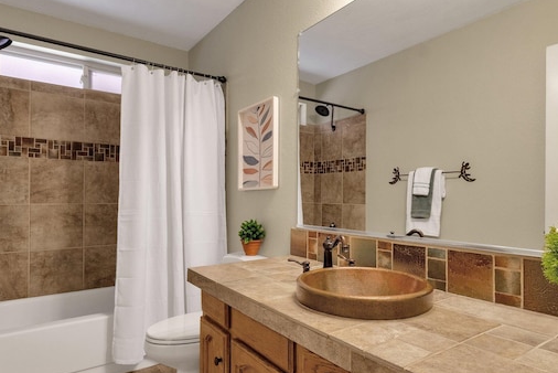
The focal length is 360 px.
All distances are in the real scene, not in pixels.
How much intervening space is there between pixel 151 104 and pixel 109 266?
1.48m

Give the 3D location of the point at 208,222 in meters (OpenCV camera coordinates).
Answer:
(-0.50, 0.26, 2.56)

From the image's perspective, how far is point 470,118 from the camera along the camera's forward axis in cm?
120

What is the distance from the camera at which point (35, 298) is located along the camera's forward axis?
2.67 metres

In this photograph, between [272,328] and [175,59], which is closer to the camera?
[272,328]

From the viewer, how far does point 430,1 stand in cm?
135

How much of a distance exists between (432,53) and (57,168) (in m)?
2.75

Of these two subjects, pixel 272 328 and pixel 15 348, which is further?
pixel 15 348

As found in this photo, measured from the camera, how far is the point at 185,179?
2478 mm

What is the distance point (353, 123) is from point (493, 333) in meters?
1.05

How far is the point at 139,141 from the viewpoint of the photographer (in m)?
2.31

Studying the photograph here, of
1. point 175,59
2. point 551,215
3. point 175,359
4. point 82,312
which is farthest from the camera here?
point 175,59

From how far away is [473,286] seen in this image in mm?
1156

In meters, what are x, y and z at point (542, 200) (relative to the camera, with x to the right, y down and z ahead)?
(0.77, 0.04, 1.01)

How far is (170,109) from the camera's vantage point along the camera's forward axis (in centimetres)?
246

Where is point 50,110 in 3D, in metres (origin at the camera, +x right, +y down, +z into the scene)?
(-1.75, -0.58, 2.81)

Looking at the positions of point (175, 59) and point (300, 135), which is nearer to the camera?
point (300, 135)

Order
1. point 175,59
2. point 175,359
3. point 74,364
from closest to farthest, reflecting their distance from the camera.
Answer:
point 175,359, point 74,364, point 175,59

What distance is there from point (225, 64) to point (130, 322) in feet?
6.32

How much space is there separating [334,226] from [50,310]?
2.33m

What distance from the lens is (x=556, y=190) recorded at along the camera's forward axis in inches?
38.4

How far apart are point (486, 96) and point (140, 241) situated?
2.01 metres

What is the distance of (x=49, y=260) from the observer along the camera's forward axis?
2.77m
